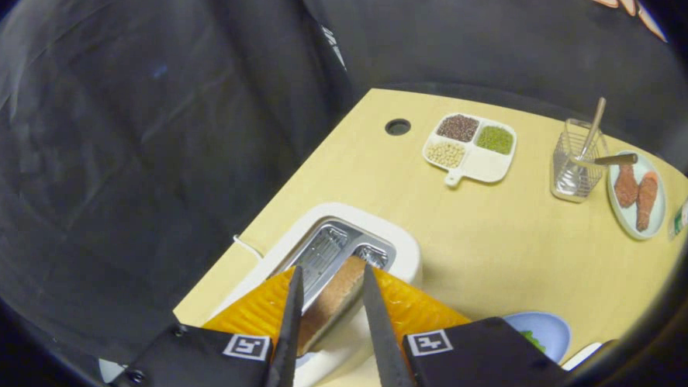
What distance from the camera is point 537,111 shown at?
46.4 cm

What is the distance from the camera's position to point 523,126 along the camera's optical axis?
408mm

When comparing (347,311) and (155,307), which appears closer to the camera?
(347,311)

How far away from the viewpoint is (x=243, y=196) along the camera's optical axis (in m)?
0.655

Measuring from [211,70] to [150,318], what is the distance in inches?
33.80

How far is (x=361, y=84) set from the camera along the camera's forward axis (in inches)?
27.66

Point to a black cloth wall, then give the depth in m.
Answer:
[157,101], 0.409 m

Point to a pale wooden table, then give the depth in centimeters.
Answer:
(499,240), 30.4 centimeters

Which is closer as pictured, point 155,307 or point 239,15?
point 239,15

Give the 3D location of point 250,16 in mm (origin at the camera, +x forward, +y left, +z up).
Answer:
(457, 235, 505)

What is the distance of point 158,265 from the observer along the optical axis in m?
0.527

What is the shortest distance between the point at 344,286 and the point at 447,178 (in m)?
0.293

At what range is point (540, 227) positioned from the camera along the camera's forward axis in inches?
11.37

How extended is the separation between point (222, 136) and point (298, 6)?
474 millimetres

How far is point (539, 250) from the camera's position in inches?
10.64

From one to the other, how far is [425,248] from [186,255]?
60.4 centimetres

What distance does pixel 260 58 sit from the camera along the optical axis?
540mm

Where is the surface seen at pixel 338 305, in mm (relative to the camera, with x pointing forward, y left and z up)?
(153, 3, -84)

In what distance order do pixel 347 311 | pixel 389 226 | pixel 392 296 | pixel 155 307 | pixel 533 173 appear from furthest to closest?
pixel 155 307 → pixel 533 173 → pixel 389 226 → pixel 347 311 → pixel 392 296
